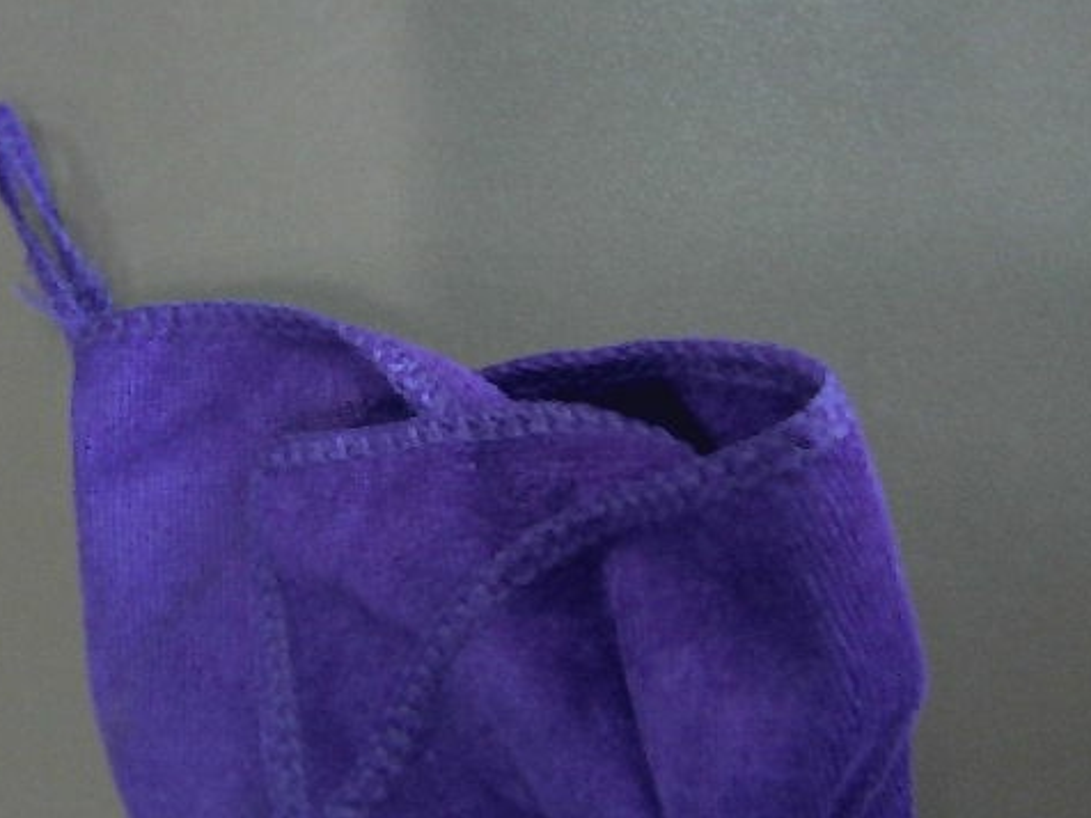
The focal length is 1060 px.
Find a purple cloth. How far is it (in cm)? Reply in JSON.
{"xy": [514, 663], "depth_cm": 15.1}
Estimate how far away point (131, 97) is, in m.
0.189
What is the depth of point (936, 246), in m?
0.170
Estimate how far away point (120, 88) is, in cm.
19.0
